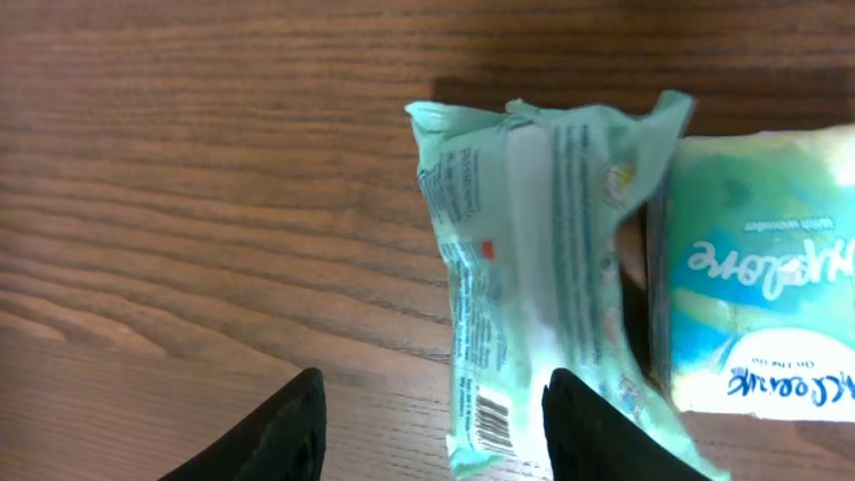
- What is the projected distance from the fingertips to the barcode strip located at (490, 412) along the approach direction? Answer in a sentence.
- Looking down the gripper's axis, the fingertips are behind the barcode strip located at (490, 412) by 2.1 centimetres.
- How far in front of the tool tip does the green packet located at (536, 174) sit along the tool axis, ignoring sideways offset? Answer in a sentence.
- The forward distance from the fingertips along the tool axis to the green packet located at (536, 174) is 3.4 centimetres.
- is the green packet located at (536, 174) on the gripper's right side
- Yes.
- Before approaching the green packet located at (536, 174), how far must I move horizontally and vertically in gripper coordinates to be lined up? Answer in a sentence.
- The in-plane displacement from the gripper axis to the green packet located at (536, 174) amounts to 2.7 centimetres right and 4.0 centimetres up.
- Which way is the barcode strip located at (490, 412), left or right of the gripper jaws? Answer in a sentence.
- To reach the barcode strip located at (490, 412), the hand has to go right.
